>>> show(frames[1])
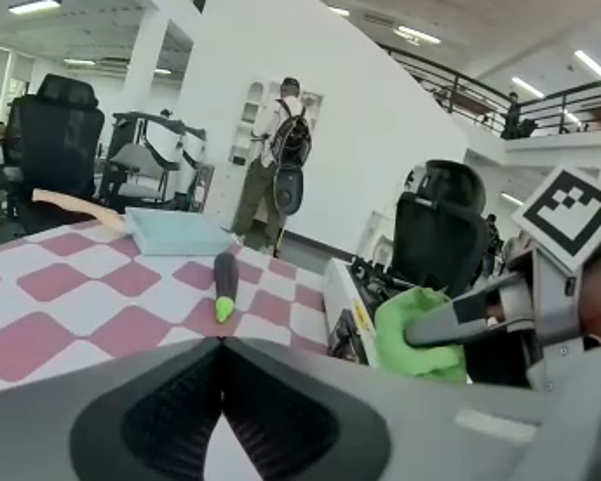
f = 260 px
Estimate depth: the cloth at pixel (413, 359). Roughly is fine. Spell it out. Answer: Twenty-two centimetres.
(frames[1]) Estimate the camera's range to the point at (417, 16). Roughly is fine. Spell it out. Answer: Five hundred fifteen centimetres.
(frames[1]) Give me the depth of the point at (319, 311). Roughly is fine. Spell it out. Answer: Forty-six centimetres.
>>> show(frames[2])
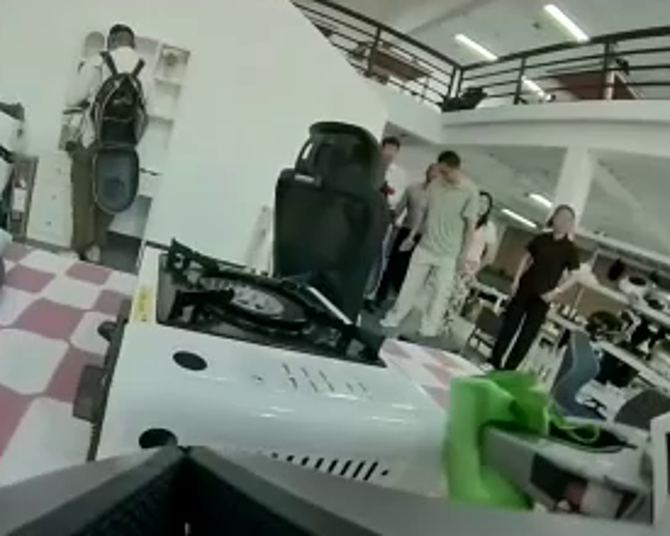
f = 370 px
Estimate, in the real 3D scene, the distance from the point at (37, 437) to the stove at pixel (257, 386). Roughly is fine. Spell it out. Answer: Fifteen centimetres.
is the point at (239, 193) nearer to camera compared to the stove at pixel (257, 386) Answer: No.
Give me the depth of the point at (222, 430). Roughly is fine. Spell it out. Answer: Nineteen centimetres.
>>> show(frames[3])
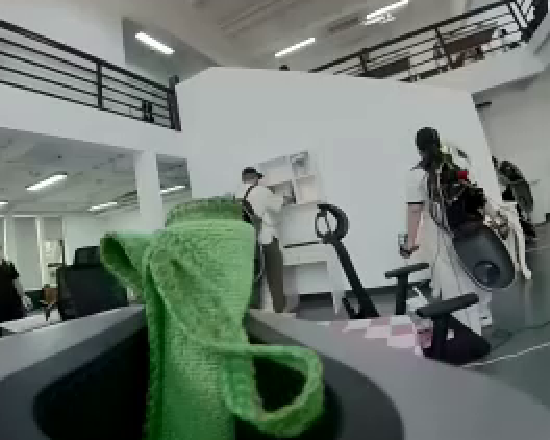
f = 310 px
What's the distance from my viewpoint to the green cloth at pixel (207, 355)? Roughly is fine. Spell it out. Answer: Eight centimetres.
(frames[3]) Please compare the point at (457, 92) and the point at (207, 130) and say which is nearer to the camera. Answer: The point at (457, 92).
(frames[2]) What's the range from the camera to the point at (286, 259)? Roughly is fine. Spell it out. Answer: One hundred twenty-one centimetres.
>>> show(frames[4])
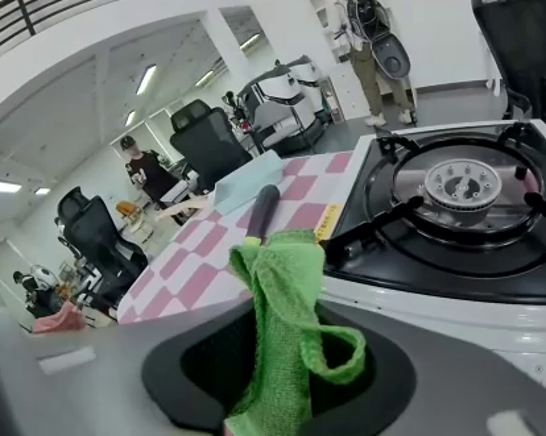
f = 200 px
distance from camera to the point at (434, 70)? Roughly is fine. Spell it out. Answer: One hundred sixty-six centimetres.
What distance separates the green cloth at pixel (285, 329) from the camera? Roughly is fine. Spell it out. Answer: Eight centimetres.
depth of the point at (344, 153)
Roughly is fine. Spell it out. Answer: Forty-two centimetres.
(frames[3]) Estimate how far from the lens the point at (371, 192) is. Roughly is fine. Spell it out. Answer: Three hundred sixty-nine centimetres.
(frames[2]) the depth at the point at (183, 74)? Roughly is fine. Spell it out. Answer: Two hundred seventy-one centimetres.
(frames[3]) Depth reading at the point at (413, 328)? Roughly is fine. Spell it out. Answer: Ninety-one centimetres.
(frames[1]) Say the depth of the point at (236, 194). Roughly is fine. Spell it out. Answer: Two hundred eighty-nine centimetres.
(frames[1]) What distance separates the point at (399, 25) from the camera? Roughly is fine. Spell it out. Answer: Five hundred forty-five centimetres.
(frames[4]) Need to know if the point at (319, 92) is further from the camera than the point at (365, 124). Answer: Yes.
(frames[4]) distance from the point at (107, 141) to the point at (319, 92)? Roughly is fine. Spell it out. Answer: Five hundred fifty-one centimetres.
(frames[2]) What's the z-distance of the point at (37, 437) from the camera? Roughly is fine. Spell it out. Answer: Seventeen centimetres.
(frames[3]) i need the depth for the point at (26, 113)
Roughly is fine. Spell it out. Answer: Two hundred thirty-three centimetres.
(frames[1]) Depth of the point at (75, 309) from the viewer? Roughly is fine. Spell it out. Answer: Twenty-two centimetres.
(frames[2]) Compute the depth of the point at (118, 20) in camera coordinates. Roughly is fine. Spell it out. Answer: Two hundred thirty-six centimetres.
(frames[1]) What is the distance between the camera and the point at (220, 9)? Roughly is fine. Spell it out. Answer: Two hundred sixty-eight centimetres.
